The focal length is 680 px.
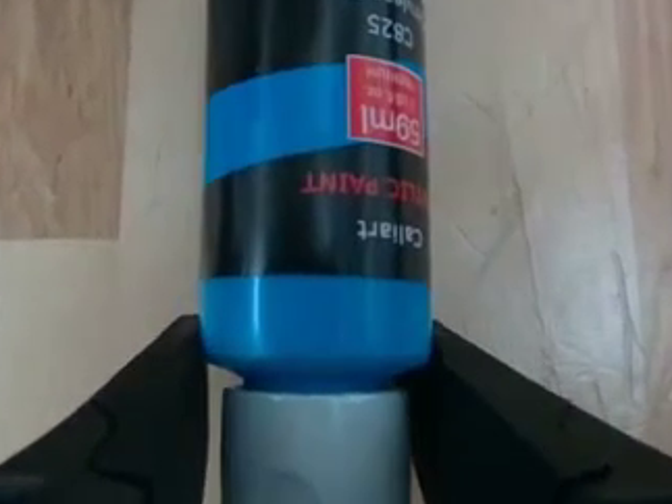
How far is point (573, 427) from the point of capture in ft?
0.243

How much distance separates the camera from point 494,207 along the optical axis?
11.7 cm

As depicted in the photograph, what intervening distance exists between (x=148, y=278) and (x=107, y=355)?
1.5 cm

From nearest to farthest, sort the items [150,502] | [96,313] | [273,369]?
[150,502] < [273,369] < [96,313]

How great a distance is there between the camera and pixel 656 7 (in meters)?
0.118

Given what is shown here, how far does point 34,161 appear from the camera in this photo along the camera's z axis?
0.381 ft

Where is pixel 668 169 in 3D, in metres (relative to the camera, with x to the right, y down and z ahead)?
(0.053, -0.013, 0.116)

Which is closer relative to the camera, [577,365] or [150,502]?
[150,502]

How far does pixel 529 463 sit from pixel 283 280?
0.034 meters

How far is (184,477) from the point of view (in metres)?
0.079

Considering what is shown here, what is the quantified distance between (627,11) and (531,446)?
0.082m

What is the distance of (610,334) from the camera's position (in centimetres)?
11.4

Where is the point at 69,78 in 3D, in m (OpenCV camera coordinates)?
(-0.049, -0.032, 0.118)

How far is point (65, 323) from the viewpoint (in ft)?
0.371

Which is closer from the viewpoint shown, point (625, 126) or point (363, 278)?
point (363, 278)

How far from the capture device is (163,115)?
117 millimetres

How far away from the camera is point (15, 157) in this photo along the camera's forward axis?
11.6 centimetres

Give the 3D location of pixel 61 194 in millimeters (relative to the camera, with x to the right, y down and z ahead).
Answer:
(-49, -10, 115)

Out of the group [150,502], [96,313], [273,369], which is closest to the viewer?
[150,502]

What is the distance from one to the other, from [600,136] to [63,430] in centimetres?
9.5

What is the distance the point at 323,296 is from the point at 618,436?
35 millimetres

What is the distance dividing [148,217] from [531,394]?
0.222ft
